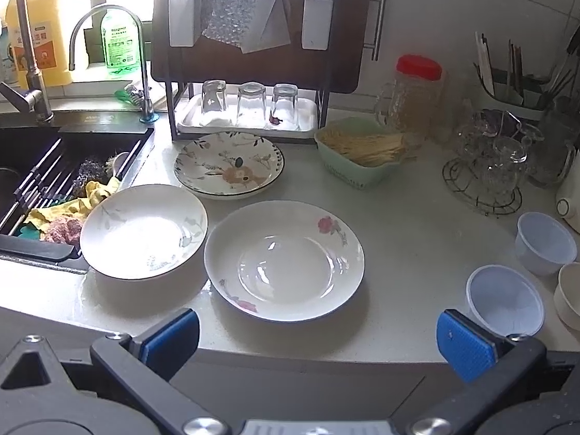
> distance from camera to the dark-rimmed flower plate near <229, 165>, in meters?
The range from the camera to the dark-rimmed flower plate near <229, 165> is 0.666m.
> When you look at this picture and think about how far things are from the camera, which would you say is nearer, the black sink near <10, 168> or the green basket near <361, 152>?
Between the black sink near <10, 168> and the green basket near <361, 152>, the one closer to the camera is the green basket.
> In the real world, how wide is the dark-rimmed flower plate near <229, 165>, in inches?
The breadth of the dark-rimmed flower plate near <229, 165> is about 7.3in.
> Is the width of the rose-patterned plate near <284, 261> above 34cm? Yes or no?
No
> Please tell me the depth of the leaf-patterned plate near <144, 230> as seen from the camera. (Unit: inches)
The z-distance from the camera to the leaf-patterned plate near <144, 230> is 21.3in.
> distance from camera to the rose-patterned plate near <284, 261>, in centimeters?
The rose-patterned plate near <284, 261> appears at a camera distance of 52.4cm.
